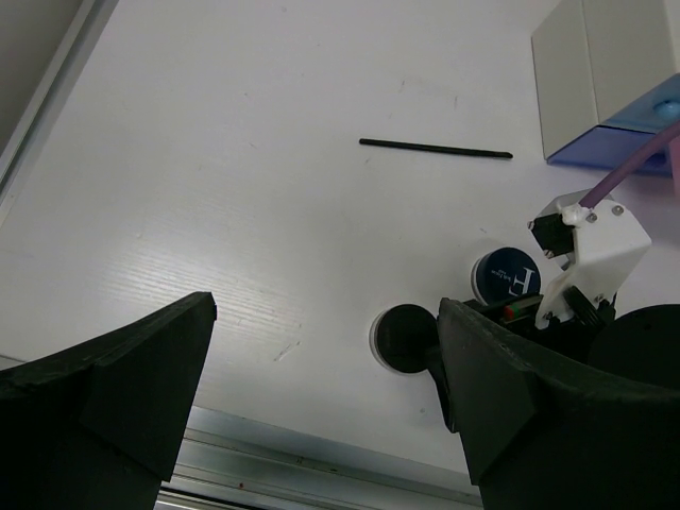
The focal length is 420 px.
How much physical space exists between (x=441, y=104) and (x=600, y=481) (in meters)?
0.461

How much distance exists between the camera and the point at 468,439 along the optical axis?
0.114m

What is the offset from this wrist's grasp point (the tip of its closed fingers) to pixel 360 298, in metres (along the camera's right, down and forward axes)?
(0.026, 0.021, 0.252)

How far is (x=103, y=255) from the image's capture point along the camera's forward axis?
0.364 m

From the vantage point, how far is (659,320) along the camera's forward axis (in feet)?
0.537

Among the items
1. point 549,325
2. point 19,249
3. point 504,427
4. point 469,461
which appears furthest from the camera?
point 19,249

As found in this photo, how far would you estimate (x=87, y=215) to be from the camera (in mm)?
369

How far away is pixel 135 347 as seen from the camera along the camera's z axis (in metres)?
0.095

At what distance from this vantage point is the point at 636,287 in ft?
1.525

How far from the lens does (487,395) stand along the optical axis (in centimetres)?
10.0

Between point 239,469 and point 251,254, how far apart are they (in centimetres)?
19.0

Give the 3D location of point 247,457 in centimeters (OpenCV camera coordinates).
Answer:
(-8.2, 17.4, 36.4)

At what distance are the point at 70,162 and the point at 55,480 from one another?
1.257 ft

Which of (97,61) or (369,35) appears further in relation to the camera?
(369,35)

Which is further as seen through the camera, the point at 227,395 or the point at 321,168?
the point at 321,168

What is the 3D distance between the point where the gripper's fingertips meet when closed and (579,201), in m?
0.171

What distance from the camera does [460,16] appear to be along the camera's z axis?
498 millimetres

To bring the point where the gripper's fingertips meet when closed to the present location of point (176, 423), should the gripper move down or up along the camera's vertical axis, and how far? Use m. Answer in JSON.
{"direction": "down", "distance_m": 0.031}

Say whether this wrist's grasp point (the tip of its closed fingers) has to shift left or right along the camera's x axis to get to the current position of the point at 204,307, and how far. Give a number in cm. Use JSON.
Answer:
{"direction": "left", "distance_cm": 4.0}

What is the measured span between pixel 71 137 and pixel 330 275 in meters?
0.271

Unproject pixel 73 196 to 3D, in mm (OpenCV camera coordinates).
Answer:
(-238, -56, 369)

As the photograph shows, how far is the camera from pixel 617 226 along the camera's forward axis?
22.5 cm

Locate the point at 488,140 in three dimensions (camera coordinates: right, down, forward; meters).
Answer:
(0.167, -0.133, 0.467)

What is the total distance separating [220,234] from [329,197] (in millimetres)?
112

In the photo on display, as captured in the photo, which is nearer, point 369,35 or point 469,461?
point 469,461

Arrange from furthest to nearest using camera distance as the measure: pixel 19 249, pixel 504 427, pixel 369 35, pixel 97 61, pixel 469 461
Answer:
pixel 369 35
pixel 97 61
pixel 19 249
pixel 469 461
pixel 504 427

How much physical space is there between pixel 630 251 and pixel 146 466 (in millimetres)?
243
